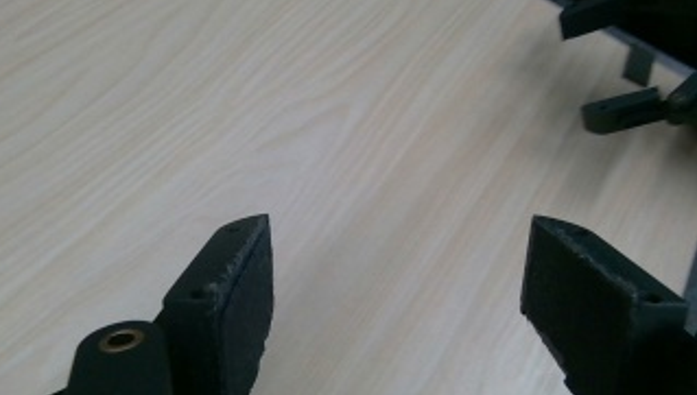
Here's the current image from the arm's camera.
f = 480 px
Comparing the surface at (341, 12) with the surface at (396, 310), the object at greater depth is the surface at (341, 12).
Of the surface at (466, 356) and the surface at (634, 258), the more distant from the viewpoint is the surface at (634, 258).
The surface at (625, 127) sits 27 cm from the camera.
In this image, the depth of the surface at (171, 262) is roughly 24 cm.
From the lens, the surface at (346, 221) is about 27 cm away.
